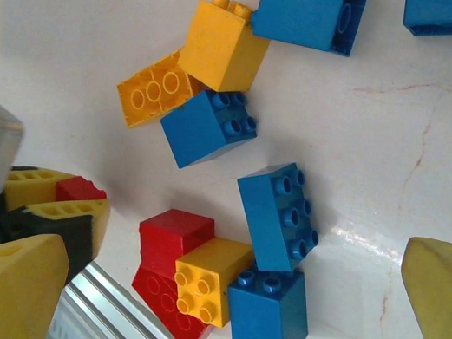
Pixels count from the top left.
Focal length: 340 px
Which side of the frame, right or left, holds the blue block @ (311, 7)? right
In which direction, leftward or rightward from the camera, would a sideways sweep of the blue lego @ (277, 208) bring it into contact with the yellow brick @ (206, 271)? leftward
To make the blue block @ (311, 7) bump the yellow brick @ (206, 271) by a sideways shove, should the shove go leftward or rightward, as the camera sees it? leftward
